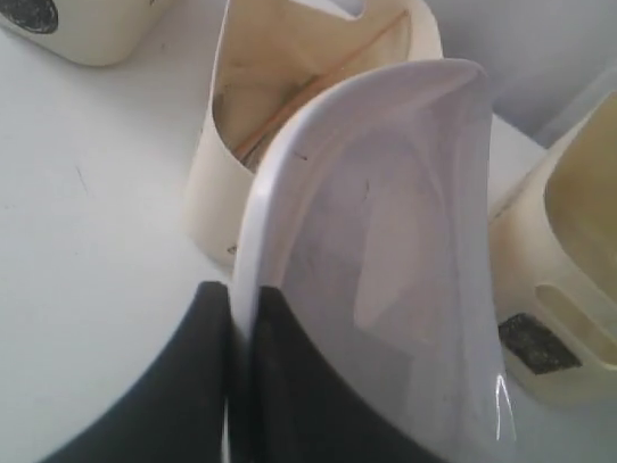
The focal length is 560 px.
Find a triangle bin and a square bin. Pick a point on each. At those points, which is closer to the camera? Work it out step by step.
Triangle bin: pixel (310, 33), depth: about 54.1 cm
Square bin: pixel (560, 283), depth: about 42.3 cm
Compare the depths: 42.3 < 54.1
Closer to the camera: square bin
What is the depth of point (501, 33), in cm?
68.8
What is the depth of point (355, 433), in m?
0.071
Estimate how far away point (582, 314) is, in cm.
42.2
